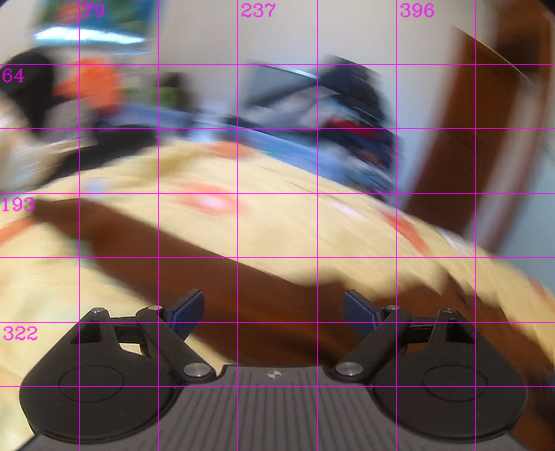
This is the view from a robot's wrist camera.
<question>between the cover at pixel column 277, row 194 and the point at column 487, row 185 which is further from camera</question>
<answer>The point at column 487, row 185</answer>
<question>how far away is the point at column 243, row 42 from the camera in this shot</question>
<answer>2.00 metres</answer>
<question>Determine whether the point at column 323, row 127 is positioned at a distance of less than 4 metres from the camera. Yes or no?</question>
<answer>Yes</answer>
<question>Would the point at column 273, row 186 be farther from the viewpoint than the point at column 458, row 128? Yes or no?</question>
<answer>No</answer>
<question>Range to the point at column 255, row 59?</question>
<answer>2.05 metres</answer>
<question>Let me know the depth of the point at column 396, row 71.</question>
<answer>1.78 metres</answer>
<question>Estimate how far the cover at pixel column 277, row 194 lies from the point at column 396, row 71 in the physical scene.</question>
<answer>2.17 metres</answer>
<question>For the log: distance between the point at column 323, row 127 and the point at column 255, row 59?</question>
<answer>1.08 metres</answer>
